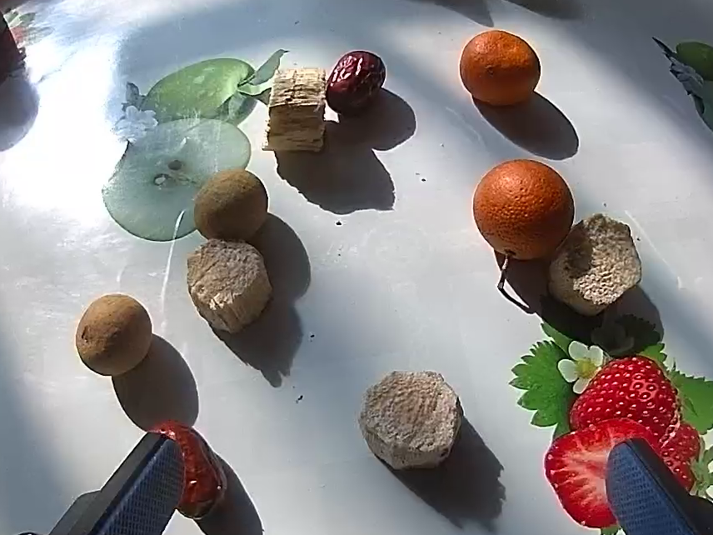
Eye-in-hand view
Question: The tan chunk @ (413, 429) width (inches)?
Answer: 1.1

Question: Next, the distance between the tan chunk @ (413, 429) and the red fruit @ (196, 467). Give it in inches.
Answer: 2.3

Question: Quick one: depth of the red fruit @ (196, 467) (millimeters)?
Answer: 125

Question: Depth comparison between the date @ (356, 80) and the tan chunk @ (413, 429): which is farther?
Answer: date

